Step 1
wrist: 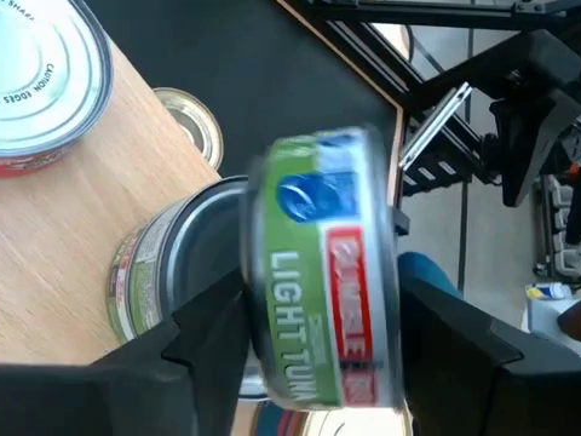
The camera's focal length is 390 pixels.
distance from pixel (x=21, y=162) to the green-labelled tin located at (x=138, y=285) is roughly 6.5 centimetres
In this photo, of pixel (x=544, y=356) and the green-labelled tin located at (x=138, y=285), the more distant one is the green-labelled tin located at (x=138, y=285).
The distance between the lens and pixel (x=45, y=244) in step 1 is 16.4 centimetres.
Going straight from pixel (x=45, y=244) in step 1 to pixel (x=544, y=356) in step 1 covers 17.7 centimetres.
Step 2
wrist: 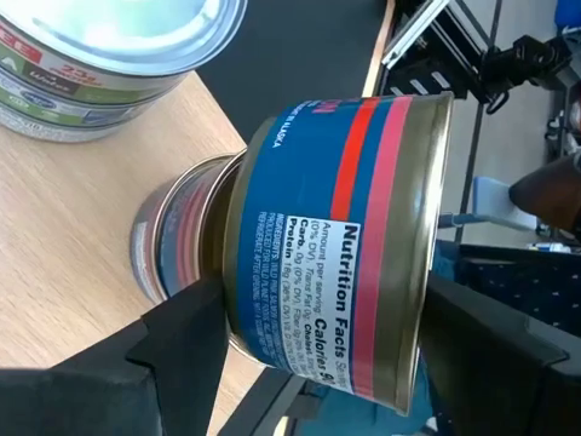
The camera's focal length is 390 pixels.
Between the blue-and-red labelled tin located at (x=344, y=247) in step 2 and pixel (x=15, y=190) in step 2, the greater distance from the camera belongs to pixel (x=15, y=190) in step 2.
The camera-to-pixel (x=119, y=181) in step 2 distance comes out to 19.1 centimetres.
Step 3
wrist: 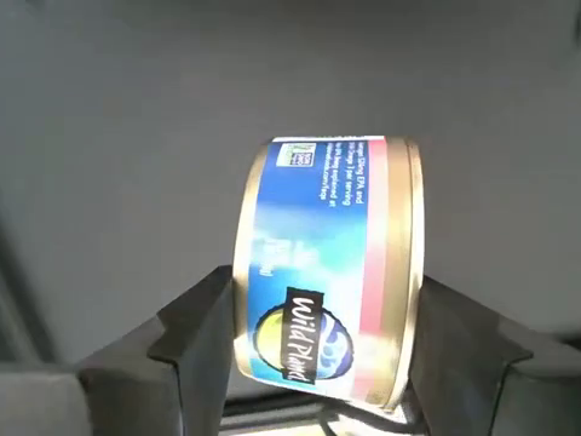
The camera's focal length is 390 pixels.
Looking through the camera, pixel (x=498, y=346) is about 6.3 centimetres away.
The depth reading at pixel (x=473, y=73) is 25.2 centimetres.
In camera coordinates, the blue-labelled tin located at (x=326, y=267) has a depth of 8.9 centimetres.
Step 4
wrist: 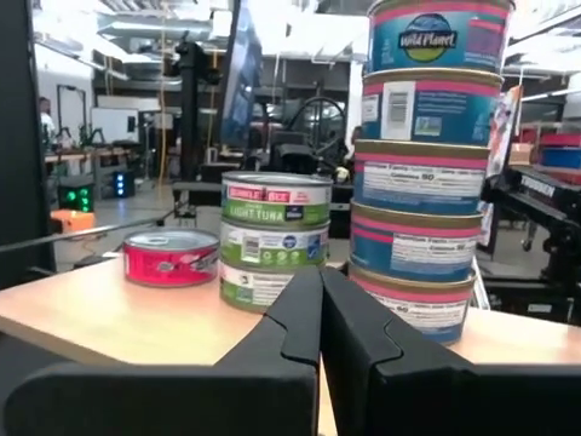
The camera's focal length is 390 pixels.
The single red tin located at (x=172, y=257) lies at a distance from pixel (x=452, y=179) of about 21.7 centimetres.
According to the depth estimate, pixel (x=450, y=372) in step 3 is 7.4 centimetres from the camera.
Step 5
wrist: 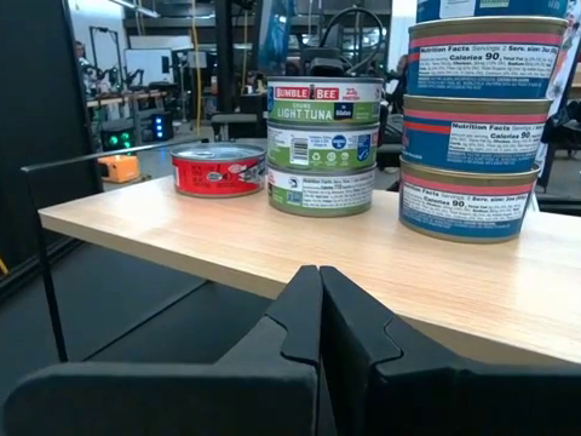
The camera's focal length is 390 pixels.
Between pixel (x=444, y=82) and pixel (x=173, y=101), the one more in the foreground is pixel (x=444, y=82).
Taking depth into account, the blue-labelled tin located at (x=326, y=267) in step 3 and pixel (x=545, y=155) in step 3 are 23.2 centimetres apart.
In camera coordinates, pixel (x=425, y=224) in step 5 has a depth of 25.3 centimetres.
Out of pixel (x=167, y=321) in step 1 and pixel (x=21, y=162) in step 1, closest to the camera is pixel (x=167, y=321) in step 1.
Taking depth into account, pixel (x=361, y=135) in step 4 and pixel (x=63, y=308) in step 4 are 23.7 centimetres apart.
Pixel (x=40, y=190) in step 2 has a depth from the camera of 16.9 centimetres.
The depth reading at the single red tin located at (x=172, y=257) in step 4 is 31.8 centimetres.
